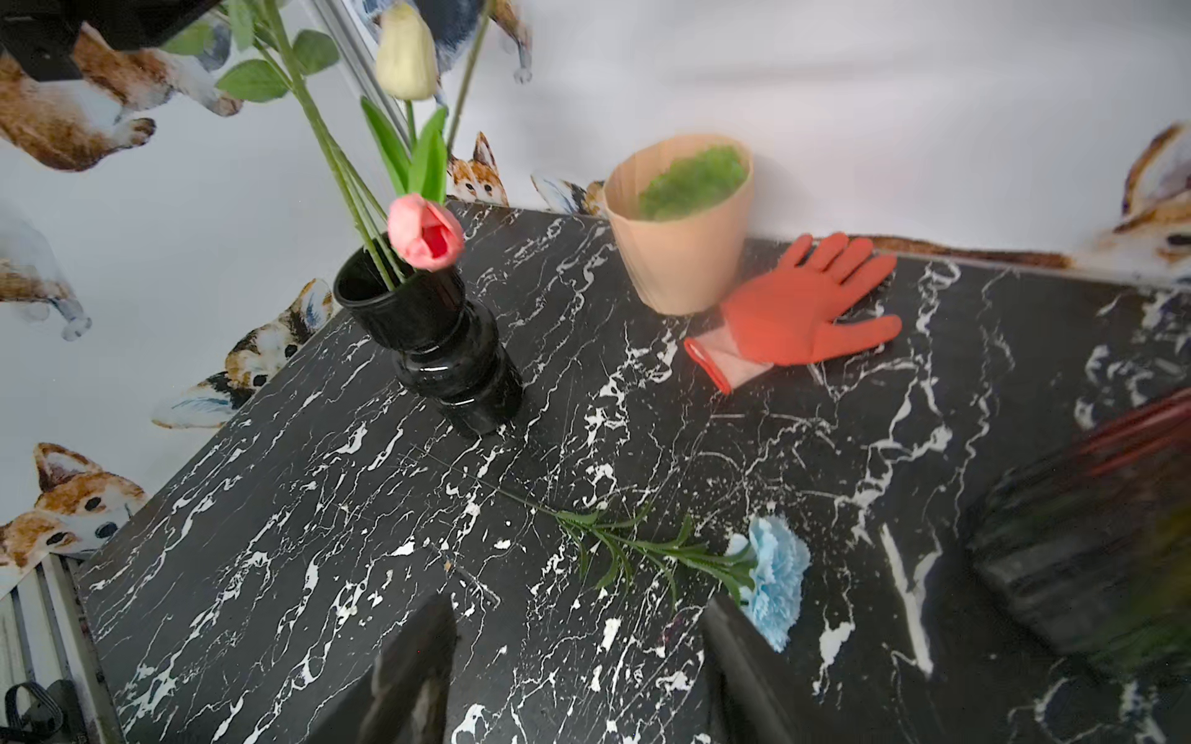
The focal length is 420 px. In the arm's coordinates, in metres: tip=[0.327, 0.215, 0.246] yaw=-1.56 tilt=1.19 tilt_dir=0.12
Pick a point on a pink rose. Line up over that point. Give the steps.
Pink rose: at (423, 228)
Spot straight below the gripper: (681, 708)
Error right in the image ≈ -0.068 m
Error up in the image ≈ 0.148 m
Image right, in the arm's axes = (cos(yaw), sin(yaw)) = (cos(-1.56), sin(-1.56)) = (0.011, -1.000)
Image up, in the arm's axes = (-sin(yaw), cos(yaw)) = (1.000, 0.011)
Move = error right · image right + error up · image up = -0.068 · (0.011, -1.000) + 0.148 · (1.000, 0.011) = (0.147, 0.070) m
Target = tip + move = (0.327, 0.215) + (0.147, 0.070) = (0.474, 0.285) m
Length of the move = √(0.147² + 0.070²) = 0.163 m
Lined up already (within 0.02 m)? 0.163 ≥ 0.02, so no
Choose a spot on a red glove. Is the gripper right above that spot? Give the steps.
Red glove: at (779, 327)
Spot straight below the gripper: (681, 708)
Error right in the image ≈ 0.131 m
Error up in the image ≈ 0.256 m
Image right, in the arm's axes = (cos(yaw), sin(yaw)) = (cos(-1.56), sin(-1.56)) = (0.011, -1.000)
Image up, in the arm's axes = (-sin(yaw), cos(yaw)) = (1.000, 0.011)
Move = error right · image right + error up · image up = 0.131 · (0.011, -1.000) + 0.256 · (1.000, 0.011) = (0.257, -0.128) m
Target = tip + move = (0.327, 0.215) + (0.257, -0.128) = (0.584, 0.087) m
Length of the move = √(0.257² + (-0.128)²) = 0.287 m
Lined up (within 0.02 m)? 0.287 ≥ 0.02, so no
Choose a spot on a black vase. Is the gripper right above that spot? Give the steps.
Black vase: at (440, 334)
Spot straight below the gripper: (681, 708)
Error right in the image ≈ -0.150 m
Error up in the image ≈ 0.226 m
Image right, in the arm's axes = (cos(yaw), sin(yaw)) = (cos(-1.56), sin(-1.56)) = (0.011, -1.000)
Image up, in the arm's axes = (-sin(yaw), cos(yaw)) = (1.000, 0.011)
Move = error right · image right + error up · image up = -0.150 · (0.011, -1.000) + 0.226 · (1.000, 0.011) = (0.224, 0.152) m
Target = tip + move = (0.327, 0.215) + (0.224, 0.152) = (0.551, 0.367) m
Length of the move = √(0.224² + 0.152²) = 0.271 m
Lined up (within 0.02 m)? 0.271 ≥ 0.02, so no
